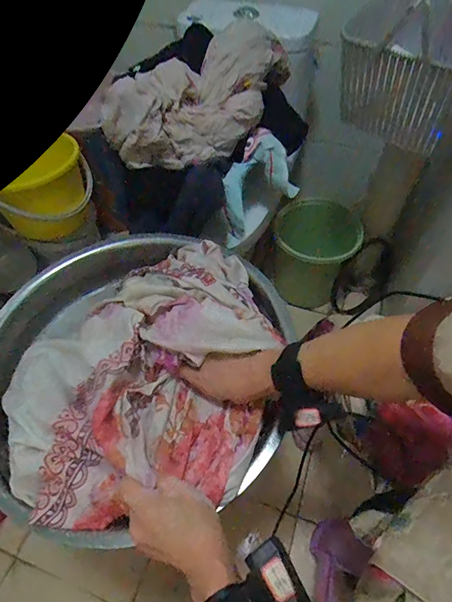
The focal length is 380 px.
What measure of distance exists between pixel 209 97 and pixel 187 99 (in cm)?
9.4

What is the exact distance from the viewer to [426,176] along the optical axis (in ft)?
2.736

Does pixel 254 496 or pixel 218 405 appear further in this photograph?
pixel 254 496

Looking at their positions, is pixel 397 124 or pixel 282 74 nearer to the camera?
pixel 397 124

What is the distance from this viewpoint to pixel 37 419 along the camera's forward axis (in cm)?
44.5

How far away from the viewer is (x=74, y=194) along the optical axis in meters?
1.154

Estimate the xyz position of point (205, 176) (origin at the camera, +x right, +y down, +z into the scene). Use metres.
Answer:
(-0.045, -0.271, 0.814)

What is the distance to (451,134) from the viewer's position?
2.319 ft

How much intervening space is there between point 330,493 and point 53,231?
1.105 m

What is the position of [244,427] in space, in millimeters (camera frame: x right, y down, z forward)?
(23, 156, 465)

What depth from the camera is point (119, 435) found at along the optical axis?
0.412 metres

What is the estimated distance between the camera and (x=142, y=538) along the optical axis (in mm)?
357

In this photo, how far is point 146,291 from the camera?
20.68 inches

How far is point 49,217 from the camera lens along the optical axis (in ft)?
3.890

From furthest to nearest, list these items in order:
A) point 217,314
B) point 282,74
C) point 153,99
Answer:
point 282,74
point 153,99
point 217,314

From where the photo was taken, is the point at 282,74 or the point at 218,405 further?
the point at 282,74

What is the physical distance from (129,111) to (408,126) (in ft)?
1.786

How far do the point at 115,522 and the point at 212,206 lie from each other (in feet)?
2.062

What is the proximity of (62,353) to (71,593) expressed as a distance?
2.339ft

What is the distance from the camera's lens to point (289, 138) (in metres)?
1.054

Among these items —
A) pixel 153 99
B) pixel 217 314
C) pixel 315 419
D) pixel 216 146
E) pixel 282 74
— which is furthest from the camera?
pixel 282 74

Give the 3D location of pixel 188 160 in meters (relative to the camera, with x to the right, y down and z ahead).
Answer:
(-0.079, -0.294, 0.788)

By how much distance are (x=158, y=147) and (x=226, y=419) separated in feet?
1.792
